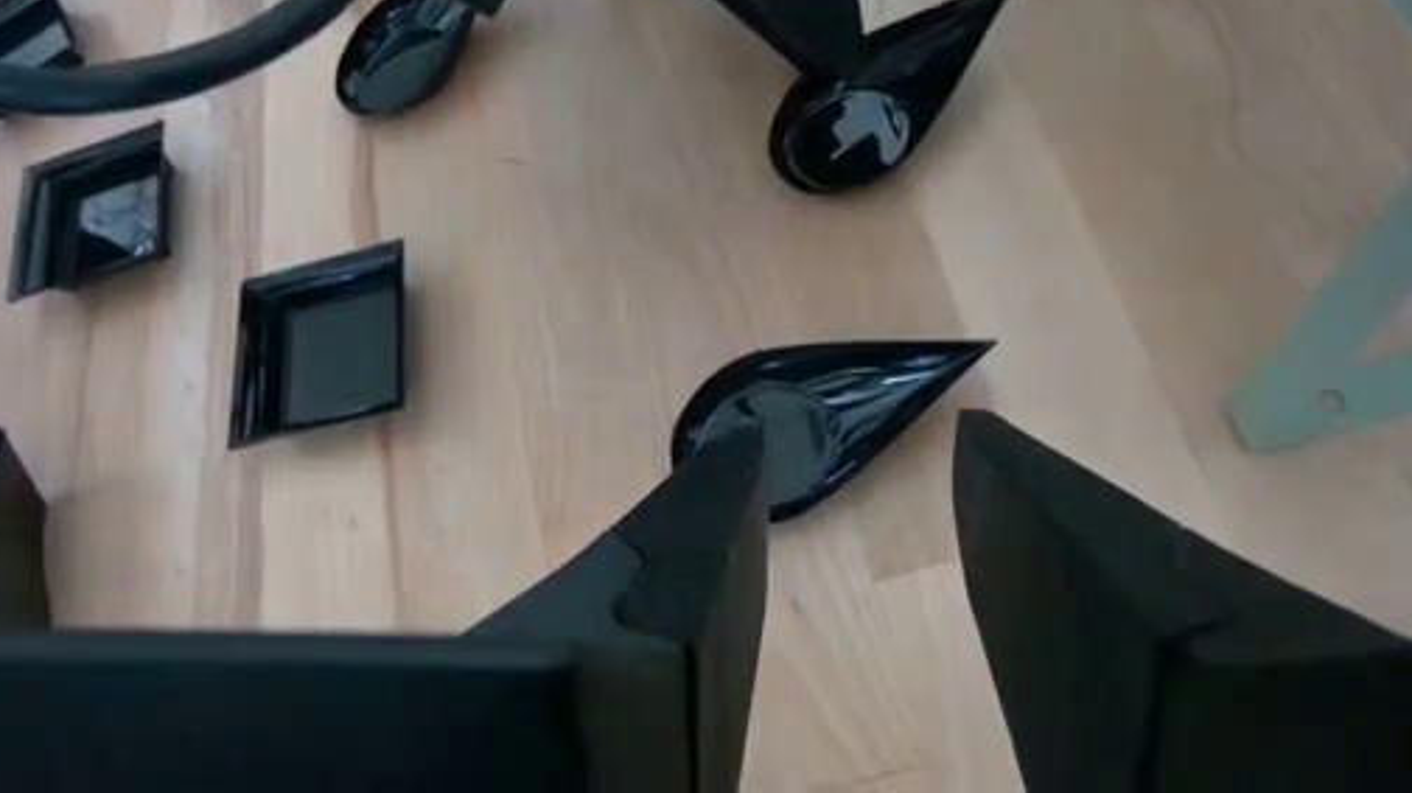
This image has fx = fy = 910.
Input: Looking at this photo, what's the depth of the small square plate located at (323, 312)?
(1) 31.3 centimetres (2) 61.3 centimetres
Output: 1
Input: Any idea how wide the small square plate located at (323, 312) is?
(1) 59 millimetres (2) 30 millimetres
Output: 1
